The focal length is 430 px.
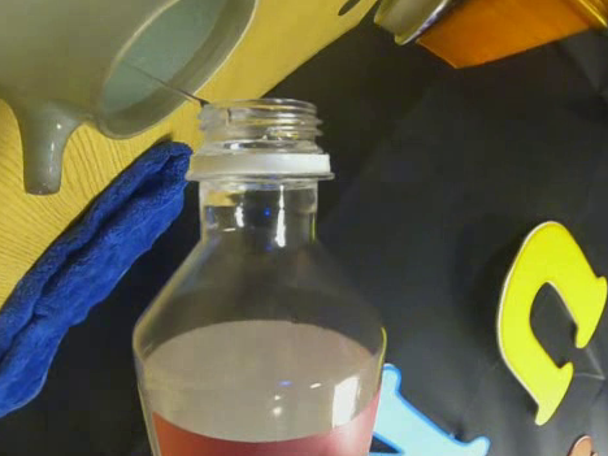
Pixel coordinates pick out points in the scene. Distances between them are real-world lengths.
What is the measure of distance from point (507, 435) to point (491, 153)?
53.3 cm

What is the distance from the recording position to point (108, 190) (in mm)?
300

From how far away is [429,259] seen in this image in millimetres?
543

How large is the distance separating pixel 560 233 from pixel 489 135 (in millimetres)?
223

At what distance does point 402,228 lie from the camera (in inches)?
21.26

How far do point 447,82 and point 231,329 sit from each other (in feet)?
2.080

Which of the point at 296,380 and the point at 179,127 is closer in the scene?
the point at 296,380

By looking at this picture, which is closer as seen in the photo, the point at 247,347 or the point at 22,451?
the point at 247,347

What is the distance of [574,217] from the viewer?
2.139 ft

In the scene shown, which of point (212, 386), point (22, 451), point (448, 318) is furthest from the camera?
point (448, 318)

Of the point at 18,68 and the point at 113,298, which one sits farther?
the point at 113,298

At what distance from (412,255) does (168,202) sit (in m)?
0.331

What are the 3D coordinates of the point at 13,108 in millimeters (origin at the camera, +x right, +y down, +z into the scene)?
(-71, -38, 82)

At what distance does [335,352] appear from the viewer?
0.070 metres

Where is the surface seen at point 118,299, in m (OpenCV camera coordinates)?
(-0.207, 0.087, 0.421)

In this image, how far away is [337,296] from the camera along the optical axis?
7.8 centimetres

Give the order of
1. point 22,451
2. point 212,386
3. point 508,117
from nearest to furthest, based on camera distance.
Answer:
point 212,386
point 22,451
point 508,117

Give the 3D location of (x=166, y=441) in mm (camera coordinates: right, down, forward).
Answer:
(-27, 47, 68)

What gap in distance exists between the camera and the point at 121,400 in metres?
0.394

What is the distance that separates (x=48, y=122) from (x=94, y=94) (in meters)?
0.018

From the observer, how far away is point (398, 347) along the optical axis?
1.655 feet

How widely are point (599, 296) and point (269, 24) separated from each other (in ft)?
2.533

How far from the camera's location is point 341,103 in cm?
56.5
